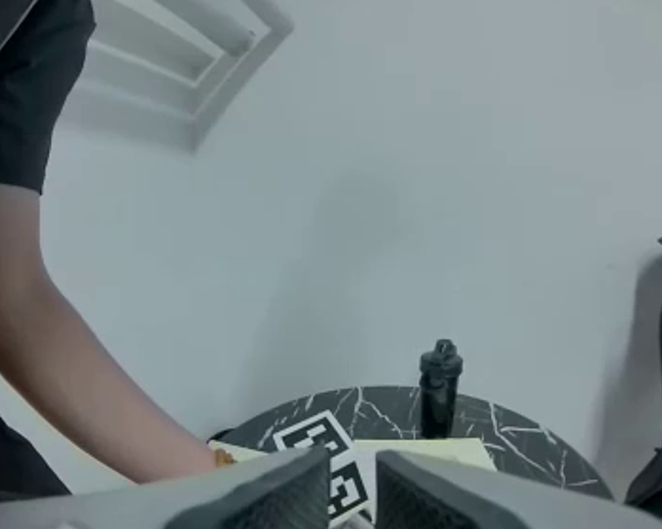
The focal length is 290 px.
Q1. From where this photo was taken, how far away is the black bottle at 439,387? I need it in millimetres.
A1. The depth is 508 millimetres.

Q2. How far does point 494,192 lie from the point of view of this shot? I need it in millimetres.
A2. It's roughly 784 millimetres from the lens.

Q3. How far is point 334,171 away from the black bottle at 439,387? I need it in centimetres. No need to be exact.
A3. approx 76 centimetres

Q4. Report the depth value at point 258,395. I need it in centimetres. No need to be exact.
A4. Maybe 119 centimetres.

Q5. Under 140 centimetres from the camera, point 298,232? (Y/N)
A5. Y

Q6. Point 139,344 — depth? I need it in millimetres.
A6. Approximately 968 millimetres.

